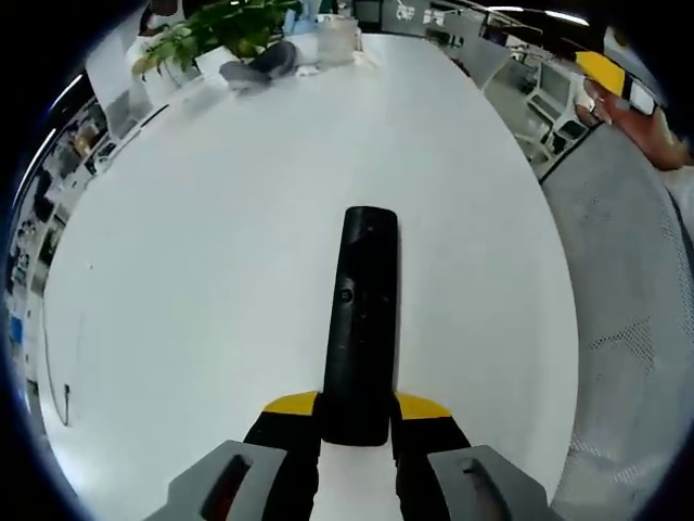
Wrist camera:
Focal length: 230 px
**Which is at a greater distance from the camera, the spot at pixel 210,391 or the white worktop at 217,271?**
The white worktop at 217,271 is the farther one.

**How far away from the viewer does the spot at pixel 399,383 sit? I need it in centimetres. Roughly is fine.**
Estimated at 12 cm.

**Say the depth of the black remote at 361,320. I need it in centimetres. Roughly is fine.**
12 cm from the camera.

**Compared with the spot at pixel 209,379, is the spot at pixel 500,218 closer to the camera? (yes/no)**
no

